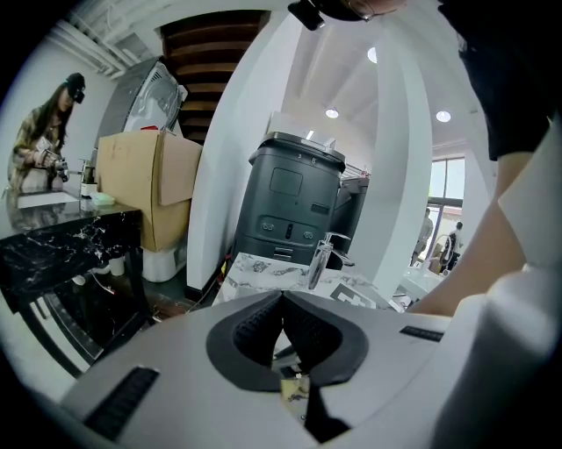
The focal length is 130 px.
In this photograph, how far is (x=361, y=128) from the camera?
12.299 ft

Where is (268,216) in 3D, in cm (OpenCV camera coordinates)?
(-6.6, -5.2, 68.6)

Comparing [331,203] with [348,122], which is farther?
[348,122]

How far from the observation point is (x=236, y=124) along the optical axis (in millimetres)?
587

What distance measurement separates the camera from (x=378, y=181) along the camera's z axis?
1.822 ft

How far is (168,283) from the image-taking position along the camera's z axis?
0.72 m

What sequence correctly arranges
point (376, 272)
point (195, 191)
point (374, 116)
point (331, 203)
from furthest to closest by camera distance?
point (374, 116)
point (331, 203)
point (195, 191)
point (376, 272)

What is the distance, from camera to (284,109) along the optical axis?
3.54 metres

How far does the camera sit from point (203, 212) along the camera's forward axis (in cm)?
58.3

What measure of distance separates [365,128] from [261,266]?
5.88 metres

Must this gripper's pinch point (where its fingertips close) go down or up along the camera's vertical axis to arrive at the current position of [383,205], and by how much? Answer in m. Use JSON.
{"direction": "up", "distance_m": 0.145}

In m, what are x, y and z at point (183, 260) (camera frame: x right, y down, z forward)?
(-0.809, 0.281, 0.938)

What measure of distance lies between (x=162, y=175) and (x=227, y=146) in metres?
0.37

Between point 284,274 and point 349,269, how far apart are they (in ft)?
1.46

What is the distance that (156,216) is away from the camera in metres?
0.40

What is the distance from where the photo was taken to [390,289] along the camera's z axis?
487 millimetres

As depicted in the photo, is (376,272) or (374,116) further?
(374,116)

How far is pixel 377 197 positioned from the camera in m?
0.55

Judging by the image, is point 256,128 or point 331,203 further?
point 256,128

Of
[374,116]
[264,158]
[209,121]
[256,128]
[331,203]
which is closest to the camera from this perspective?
[264,158]

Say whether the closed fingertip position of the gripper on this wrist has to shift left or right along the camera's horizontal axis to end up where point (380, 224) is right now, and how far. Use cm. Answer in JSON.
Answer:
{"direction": "right", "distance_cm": 42.7}

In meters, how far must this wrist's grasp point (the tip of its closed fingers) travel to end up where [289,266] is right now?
0.29

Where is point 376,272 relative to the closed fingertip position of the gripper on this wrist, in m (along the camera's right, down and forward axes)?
(0.383, 0.137, 0.352)

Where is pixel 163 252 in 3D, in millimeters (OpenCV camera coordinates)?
(-776, 173, 706)

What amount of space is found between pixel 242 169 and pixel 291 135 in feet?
1.84

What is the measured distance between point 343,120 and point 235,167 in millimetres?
5111

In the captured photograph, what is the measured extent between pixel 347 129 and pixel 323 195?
5.03m
